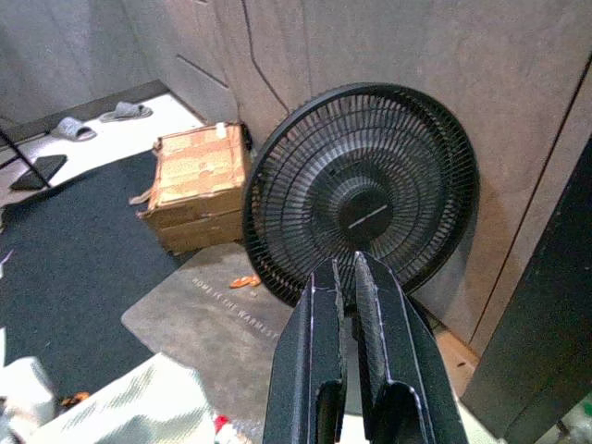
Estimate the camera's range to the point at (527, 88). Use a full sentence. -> Looking through the camera, the point at (527, 88) is about 17.2 inches away.
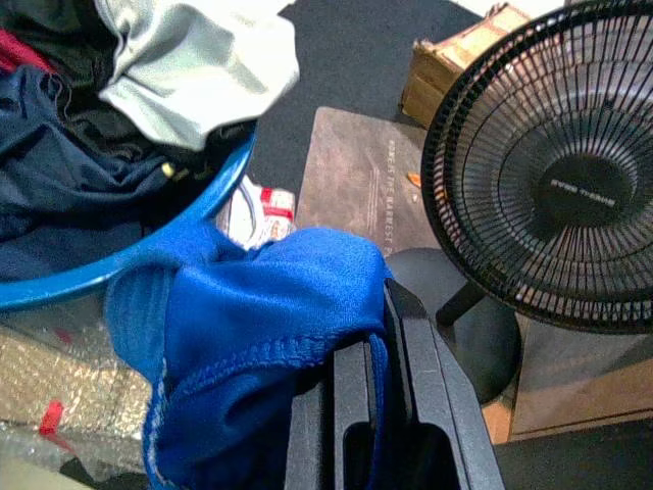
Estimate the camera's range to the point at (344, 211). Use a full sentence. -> Looking through the camera, the point at (344, 211) is about 37.0 inches away.
